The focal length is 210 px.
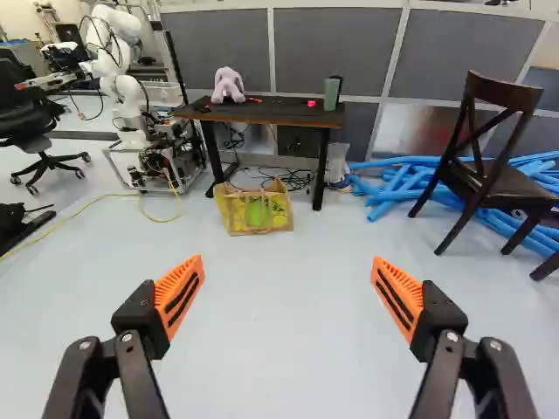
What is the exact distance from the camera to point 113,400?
76.8cm

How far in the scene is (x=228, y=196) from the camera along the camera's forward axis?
4.330ft

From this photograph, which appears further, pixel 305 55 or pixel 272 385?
pixel 305 55

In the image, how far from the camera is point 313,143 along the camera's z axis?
6.270 ft

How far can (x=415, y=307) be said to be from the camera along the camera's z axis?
0.396ft

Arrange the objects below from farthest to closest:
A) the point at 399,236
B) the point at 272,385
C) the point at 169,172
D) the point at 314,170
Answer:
the point at 314,170 → the point at 169,172 → the point at 399,236 → the point at 272,385

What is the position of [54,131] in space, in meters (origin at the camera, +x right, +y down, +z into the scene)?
(-3.427, -1.286, 2.984)

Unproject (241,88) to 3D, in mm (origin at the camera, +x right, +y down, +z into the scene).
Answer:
(-355, -1015, 1629)

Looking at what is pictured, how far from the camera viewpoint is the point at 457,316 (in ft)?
0.379

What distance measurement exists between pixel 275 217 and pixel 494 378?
51.95 inches

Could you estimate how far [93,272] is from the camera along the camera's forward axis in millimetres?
1190

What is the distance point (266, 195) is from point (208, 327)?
0.774m

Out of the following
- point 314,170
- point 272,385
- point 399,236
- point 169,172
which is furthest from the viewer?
point 314,170

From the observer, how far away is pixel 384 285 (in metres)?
0.157

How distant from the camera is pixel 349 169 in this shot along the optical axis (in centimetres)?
181.5

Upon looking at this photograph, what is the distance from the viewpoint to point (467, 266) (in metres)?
1.218

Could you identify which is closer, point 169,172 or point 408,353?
point 408,353

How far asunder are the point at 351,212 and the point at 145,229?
149.6 centimetres

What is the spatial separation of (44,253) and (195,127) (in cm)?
135.2

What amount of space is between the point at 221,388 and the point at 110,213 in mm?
1528

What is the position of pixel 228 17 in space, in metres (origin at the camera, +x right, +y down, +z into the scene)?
(-0.421, -1.458, 1.481)

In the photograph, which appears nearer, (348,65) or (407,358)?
(407,358)

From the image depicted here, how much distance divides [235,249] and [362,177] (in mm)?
1376
